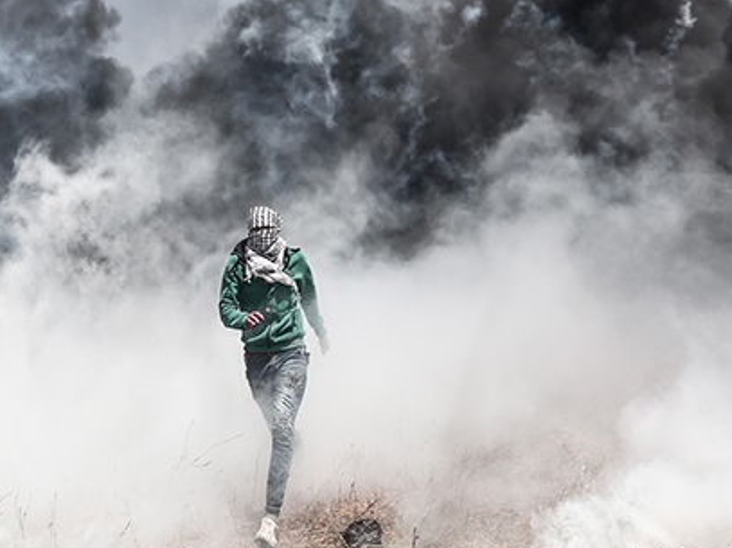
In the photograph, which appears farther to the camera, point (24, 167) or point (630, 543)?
point (24, 167)

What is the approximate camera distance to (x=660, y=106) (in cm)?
1163

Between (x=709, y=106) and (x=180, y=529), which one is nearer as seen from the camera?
(x=180, y=529)

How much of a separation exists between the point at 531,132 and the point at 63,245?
341 inches

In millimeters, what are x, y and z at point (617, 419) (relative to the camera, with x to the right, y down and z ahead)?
(2668, 1552, 6960)

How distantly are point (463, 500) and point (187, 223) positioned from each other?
7.21 m

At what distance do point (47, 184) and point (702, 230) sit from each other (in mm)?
10999

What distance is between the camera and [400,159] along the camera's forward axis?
1176cm

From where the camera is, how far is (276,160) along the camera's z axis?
1134 cm

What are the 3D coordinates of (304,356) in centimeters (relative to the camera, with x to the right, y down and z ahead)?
(-50, 63, 476)

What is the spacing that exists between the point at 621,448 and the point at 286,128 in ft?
26.0

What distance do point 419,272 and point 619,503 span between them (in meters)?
6.29

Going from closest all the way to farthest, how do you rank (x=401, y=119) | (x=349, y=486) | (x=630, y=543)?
(x=630, y=543) → (x=349, y=486) → (x=401, y=119)

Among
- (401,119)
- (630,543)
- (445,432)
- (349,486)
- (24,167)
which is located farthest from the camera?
(401,119)

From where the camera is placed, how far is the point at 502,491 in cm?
567

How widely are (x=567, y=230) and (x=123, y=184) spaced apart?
25.7 feet

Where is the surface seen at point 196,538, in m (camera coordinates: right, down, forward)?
(-1.33, 2.03, 4.69)

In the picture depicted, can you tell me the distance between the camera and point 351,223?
1133 cm

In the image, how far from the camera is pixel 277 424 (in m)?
4.50

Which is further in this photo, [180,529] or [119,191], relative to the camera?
[119,191]

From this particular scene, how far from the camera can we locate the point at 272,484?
176 inches

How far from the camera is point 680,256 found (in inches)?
411

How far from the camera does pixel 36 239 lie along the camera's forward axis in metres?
9.63
